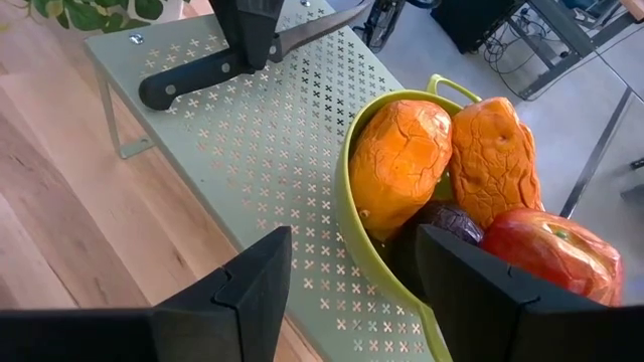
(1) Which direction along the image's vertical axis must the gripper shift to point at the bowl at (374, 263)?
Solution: down
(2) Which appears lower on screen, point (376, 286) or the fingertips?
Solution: point (376, 286)
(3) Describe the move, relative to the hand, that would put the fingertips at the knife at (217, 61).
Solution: 8.6 cm to the left; 5.4 cm up; 13.8 cm forward
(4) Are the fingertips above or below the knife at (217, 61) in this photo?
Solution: below
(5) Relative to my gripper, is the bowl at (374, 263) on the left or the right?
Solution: right
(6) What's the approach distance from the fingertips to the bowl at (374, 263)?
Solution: 3.6 cm
